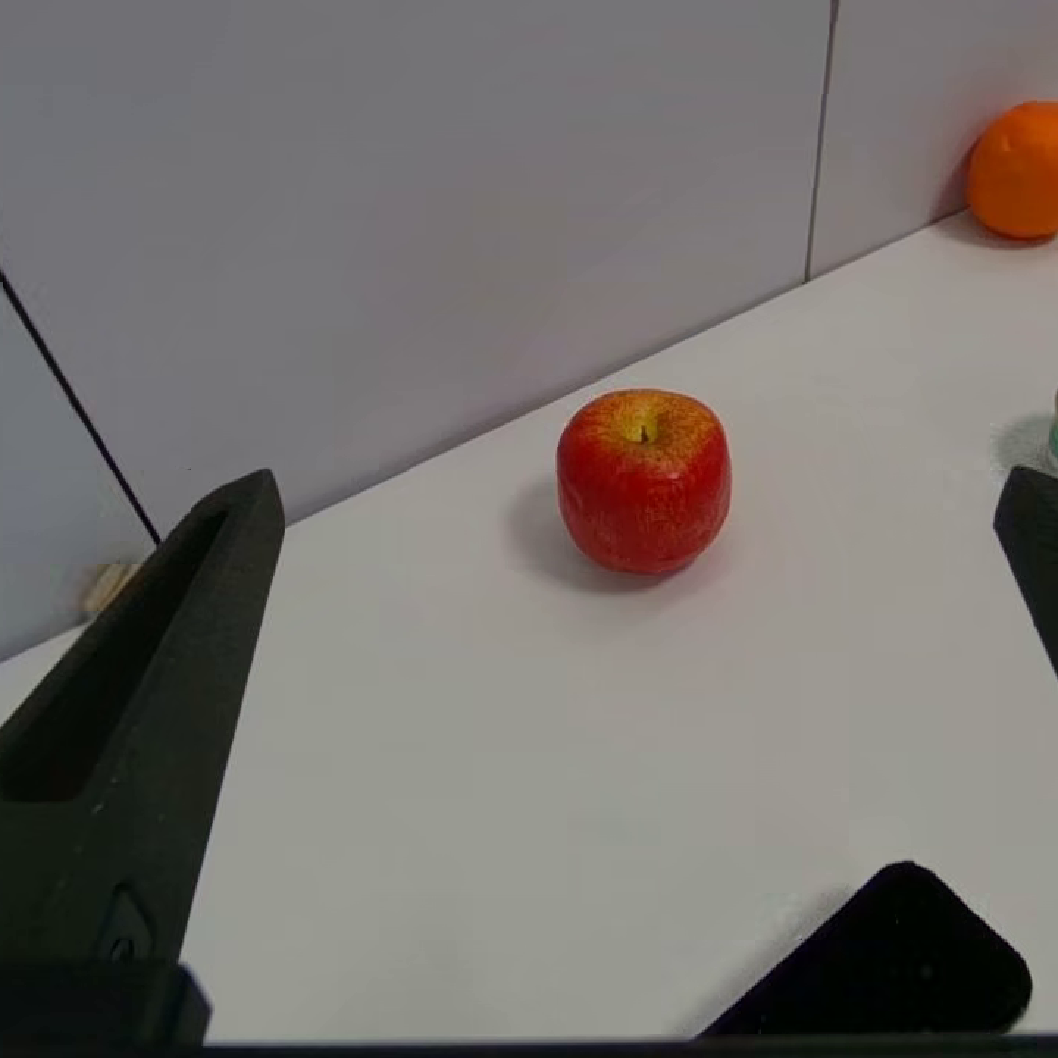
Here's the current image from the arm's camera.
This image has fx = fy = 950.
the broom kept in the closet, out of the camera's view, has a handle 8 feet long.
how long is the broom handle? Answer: the broom handle is 8 feet long.
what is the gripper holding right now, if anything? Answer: nothing, it's empty
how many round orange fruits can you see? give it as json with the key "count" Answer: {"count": 1}
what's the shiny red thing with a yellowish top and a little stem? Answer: an apple
From where this photo was taken, how far away is the apple located at 635,494? Answer: approx. 39.5 centimeters
